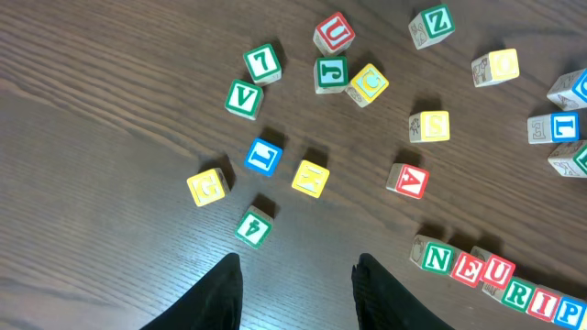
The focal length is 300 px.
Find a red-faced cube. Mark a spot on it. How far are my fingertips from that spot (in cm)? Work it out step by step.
Where the fingertips would meet: pixel (292, 270), depth: about 9.5 cm
Red-faced cube: pixel (470, 266), depth: about 30.8 cm
Ahead = object depth - fingertip depth = 30.8 - 9.5 = 21.3 cm
Right of the fingertips: about 18.3 cm
Down from the fingertips: about 7.2 cm
Distance = sqrt(ahead^2 + right^2 + down^2) = sqrt(21.3^2 + 18.3^2 + 7.2^2) = 29.0 cm
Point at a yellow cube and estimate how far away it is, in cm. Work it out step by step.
Position in the image: (313, 174)
Edge pixels: (296, 172), (325, 185)
Span in pixels = sqrt((325 - 296)^2 + (185 - 172)^2) = 32 px
Physical span: about 3.1 cm
Depth = focal length * physical span / span in pixels = 300 * 3.1 / 32 = 29.1 cm
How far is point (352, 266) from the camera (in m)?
0.333
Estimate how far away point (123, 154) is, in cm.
32.0
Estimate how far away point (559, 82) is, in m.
0.331
